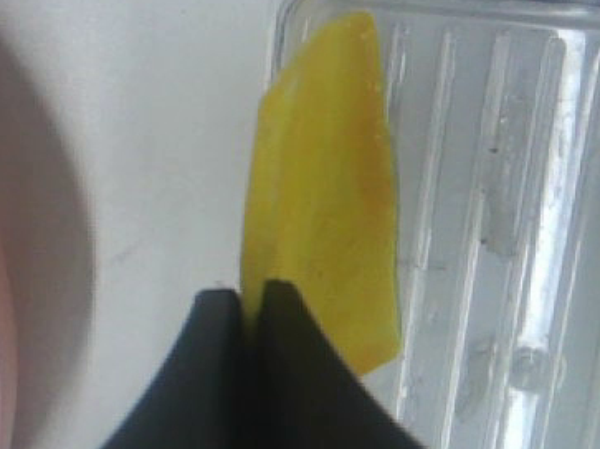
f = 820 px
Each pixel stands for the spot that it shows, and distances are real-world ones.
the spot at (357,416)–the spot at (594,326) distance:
13.5 cm
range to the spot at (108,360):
20.7 cm
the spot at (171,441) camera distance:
8.0 cm
